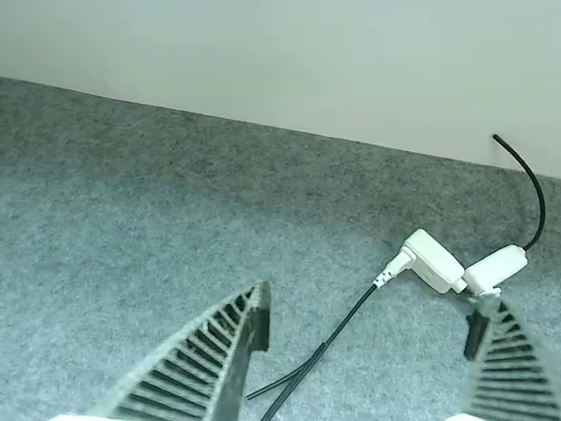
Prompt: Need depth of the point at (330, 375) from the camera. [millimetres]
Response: 318 mm.

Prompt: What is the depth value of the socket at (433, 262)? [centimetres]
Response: 32.7 cm.

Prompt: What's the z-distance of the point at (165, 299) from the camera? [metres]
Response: 0.353 m.

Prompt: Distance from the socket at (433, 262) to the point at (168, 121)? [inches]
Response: 11.5 in.

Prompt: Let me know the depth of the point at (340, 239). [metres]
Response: 0.373 m.

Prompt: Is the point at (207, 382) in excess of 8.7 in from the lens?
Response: No.

